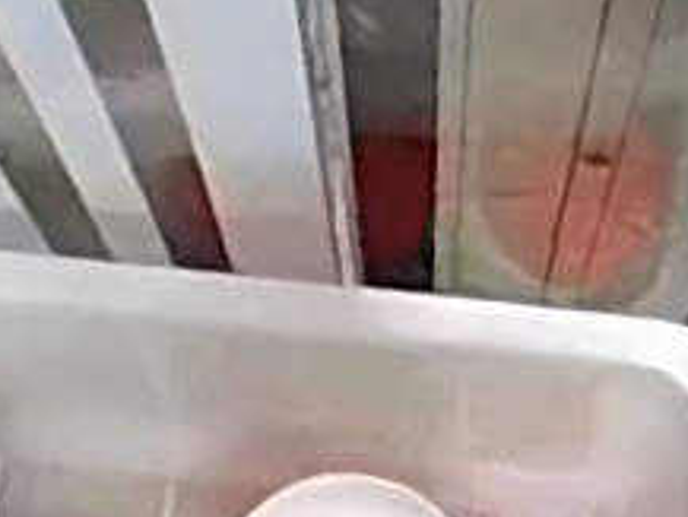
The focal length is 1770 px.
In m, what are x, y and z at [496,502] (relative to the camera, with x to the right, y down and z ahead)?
(0.076, 0.121, 0.874)

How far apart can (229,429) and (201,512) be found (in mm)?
55

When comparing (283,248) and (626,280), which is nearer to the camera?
(283,248)

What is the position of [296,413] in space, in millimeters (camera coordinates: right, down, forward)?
(-23, 75, 847)

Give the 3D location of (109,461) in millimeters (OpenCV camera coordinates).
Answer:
(-119, 103, 896)

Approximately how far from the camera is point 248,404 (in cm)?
85.4

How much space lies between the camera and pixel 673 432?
0.800m

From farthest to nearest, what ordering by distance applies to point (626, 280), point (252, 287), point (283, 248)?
point (626, 280) → point (283, 248) → point (252, 287)

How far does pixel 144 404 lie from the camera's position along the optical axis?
86.8 centimetres

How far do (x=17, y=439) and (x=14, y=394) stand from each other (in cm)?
3.0

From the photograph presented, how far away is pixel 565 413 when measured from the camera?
85.7 centimetres

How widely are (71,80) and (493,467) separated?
0.315 metres

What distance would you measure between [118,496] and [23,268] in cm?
17.7

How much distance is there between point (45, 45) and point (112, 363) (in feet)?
0.733

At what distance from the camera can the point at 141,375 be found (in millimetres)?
844

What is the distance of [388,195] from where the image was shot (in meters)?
0.907

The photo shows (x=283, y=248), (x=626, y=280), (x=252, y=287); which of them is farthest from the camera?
(x=626, y=280)

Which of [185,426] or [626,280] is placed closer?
[185,426]

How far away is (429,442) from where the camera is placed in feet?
2.882

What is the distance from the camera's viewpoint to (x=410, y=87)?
0.880 meters

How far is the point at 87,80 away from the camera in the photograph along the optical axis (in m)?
0.678

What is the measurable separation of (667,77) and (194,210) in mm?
232
